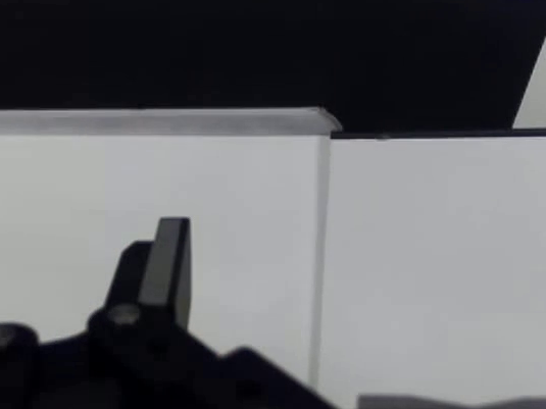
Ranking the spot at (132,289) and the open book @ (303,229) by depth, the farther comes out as the open book @ (303,229).
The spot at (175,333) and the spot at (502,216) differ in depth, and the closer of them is the spot at (175,333).
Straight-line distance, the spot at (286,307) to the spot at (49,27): 0.180 meters.
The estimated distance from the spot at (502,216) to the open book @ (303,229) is 0.095 meters.
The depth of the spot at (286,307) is 0.345 meters.
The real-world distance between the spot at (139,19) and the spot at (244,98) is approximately 0.065 meters.
